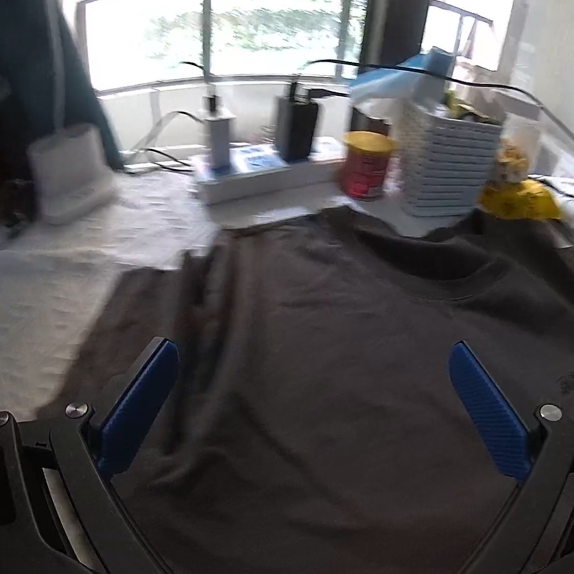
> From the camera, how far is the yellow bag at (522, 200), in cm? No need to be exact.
31 centimeters
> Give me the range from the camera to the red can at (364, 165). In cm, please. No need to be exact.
32 centimeters
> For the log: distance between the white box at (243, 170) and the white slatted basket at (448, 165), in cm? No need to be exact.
21 centimeters
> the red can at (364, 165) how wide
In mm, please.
46 millimeters
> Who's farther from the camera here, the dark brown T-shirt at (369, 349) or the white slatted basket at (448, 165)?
the white slatted basket
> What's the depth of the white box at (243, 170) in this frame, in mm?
319 millimeters
